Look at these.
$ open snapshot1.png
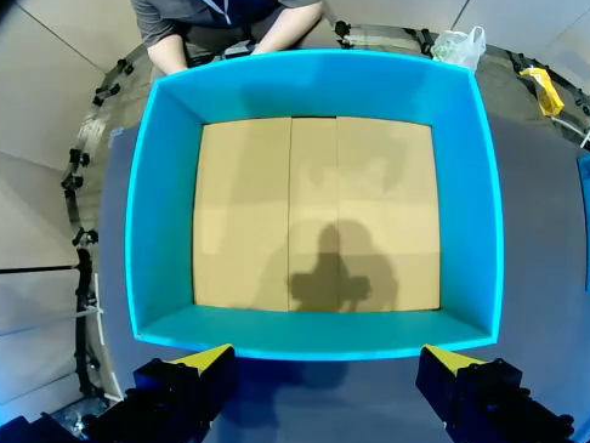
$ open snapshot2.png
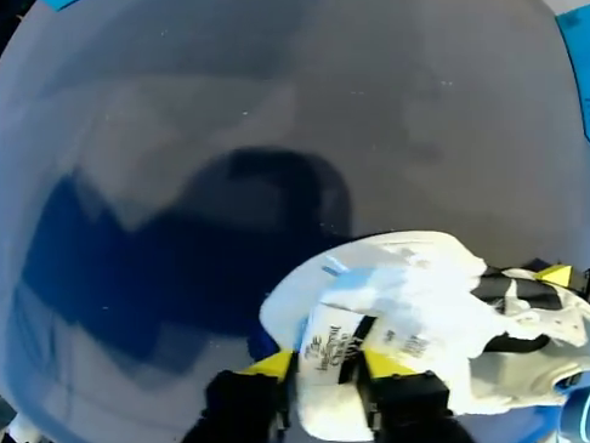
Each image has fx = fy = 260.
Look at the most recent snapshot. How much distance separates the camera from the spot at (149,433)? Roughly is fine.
Approximately 156 millimetres

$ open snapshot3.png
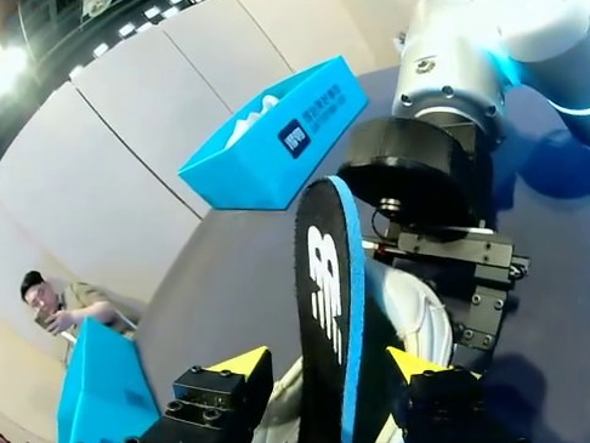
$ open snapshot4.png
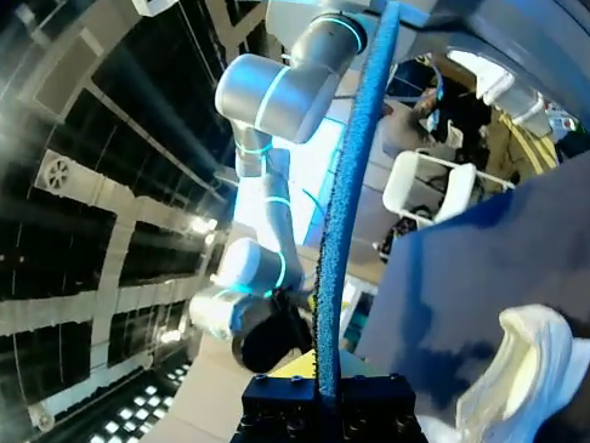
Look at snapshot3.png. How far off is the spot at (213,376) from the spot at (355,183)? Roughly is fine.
Approximately 106 millimetres

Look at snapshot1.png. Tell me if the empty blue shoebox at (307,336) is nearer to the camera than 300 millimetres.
Yes

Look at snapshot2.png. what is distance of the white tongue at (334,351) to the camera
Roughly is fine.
Approximately 96 millimetres

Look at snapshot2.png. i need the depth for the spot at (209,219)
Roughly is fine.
Approximately 153 millimetres

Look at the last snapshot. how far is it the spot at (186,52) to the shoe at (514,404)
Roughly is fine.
Approximately 6233 millimetres

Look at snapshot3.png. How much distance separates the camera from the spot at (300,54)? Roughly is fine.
Approximately 2058 millimetres

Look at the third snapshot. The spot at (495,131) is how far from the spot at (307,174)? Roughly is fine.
Approximately 338 millimetres

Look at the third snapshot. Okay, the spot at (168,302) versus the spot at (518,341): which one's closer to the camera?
The spot at (518,341)

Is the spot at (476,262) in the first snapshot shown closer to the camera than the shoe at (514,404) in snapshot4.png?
No

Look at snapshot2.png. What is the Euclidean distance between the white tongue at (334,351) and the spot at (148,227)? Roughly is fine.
Approximately 135 millimetres

